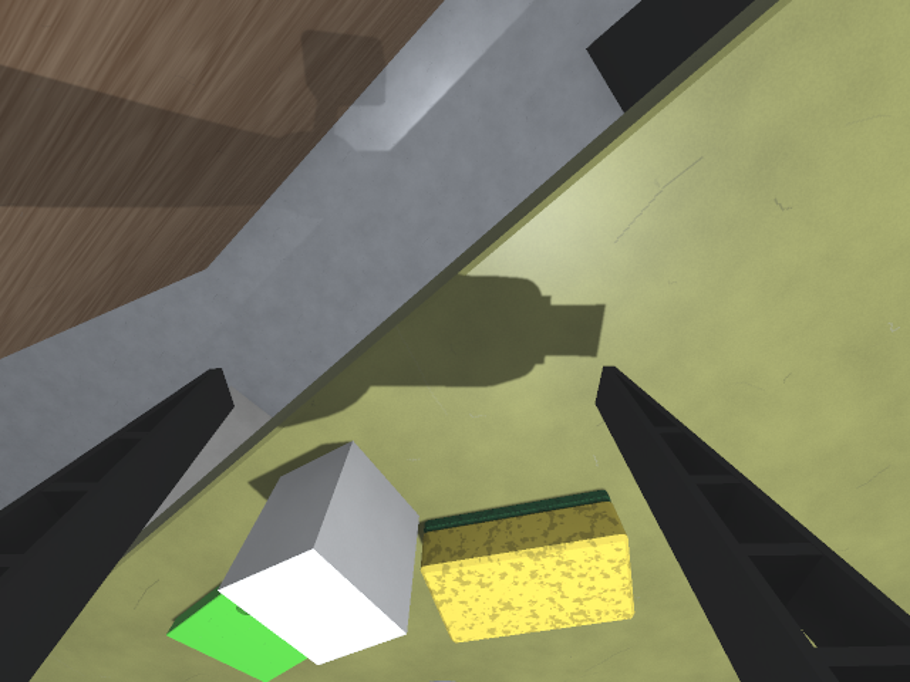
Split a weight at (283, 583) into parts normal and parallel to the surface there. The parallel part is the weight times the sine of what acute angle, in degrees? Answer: 0 degrees
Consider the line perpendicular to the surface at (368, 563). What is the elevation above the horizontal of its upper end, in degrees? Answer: 0 degrees
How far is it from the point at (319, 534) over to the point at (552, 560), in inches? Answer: 4.0 in
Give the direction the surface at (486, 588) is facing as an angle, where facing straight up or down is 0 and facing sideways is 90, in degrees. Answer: 0 degrees
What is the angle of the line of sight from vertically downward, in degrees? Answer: 25 degrees
